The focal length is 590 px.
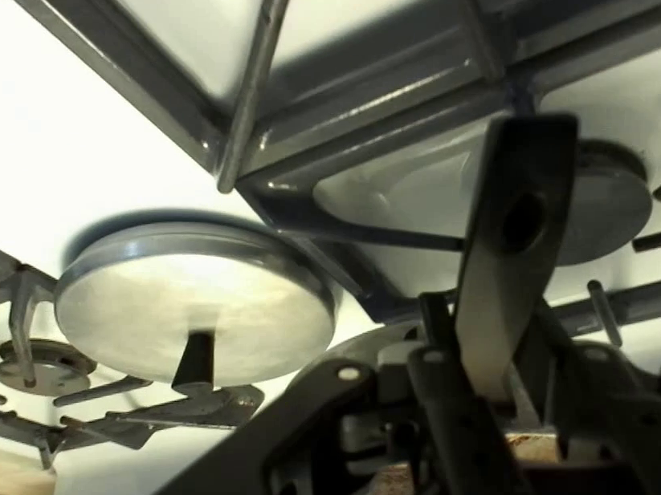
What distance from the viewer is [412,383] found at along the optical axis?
0.119 meters

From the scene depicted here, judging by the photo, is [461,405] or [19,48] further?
[19,48]

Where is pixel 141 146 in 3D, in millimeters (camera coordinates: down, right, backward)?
(-44, -82, -266)

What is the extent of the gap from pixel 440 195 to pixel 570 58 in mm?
112

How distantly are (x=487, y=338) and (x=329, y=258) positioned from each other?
17.2 centimetres

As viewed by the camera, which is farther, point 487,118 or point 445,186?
point 445,186

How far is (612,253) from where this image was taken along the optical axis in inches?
12.86

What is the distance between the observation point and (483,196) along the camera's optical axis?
0.411 feet

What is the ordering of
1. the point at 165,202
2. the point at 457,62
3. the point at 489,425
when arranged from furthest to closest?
the point at 165,202
the point at 457,62
the point at 489,425

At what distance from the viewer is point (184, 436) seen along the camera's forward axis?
56.8cm

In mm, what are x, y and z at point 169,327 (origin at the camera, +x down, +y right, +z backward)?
(45, -90, -338)

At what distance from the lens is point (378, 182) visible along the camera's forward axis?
0.299 metres

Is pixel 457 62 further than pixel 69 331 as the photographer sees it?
No

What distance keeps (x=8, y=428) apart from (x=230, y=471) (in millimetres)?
556

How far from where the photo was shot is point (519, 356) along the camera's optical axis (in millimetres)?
158

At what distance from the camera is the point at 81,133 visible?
0.261m

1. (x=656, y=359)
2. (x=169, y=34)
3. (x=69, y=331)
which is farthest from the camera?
(x=656, y=359)

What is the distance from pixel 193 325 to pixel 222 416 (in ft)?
0.597

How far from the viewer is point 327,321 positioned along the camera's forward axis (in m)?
0.349

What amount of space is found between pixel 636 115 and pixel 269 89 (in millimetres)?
169

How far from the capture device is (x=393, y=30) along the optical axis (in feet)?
0.782

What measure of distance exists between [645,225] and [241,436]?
26.9cm

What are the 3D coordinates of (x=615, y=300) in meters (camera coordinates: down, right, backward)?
(0.034, 0.183, -0.364)
